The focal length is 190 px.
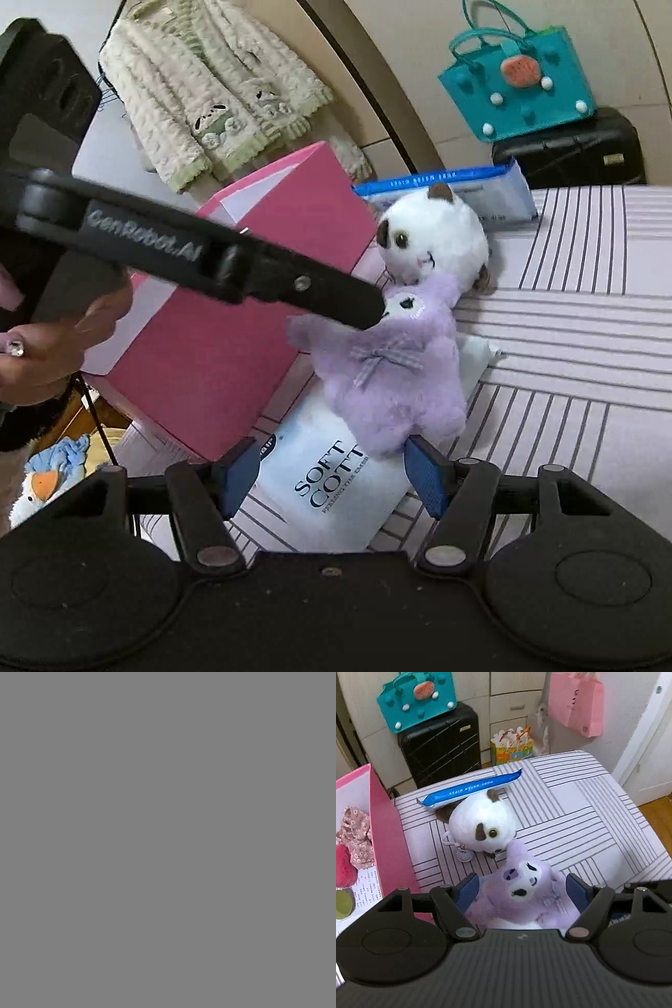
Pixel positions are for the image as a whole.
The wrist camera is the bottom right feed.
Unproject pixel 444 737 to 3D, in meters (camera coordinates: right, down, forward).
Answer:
(-0.258, -0.426, 0.699)

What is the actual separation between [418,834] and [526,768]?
0.714 ft

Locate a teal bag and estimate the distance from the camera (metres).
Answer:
[417,700], 0.541 metres

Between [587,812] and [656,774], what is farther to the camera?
[656,774]

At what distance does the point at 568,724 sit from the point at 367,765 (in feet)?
2.906

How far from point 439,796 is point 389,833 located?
0.073 m

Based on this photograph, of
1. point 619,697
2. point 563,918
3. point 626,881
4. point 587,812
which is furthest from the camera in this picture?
point 619,697

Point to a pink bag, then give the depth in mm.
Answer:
[578,706], 658 mm

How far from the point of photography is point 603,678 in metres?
0.510

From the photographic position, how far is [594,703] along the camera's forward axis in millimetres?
574

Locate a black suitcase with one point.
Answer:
(440,746)

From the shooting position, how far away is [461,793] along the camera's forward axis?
213 mm

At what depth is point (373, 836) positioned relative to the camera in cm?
14.0

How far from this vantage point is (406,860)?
22.1 centimetres

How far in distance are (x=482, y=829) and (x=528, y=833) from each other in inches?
3.79

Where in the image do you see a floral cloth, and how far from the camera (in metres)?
(355, 834), 0.205 metres

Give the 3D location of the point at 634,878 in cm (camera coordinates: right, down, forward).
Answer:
(19.6, 6.1, 24.0)

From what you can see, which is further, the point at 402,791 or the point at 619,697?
the point at 402,791

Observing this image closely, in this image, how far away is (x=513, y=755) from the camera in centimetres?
112.4

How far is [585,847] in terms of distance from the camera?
0.264m

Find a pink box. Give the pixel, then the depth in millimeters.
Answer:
(386, 832), 182 millimeters

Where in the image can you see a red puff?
[338, 865]

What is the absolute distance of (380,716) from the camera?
62.3cm
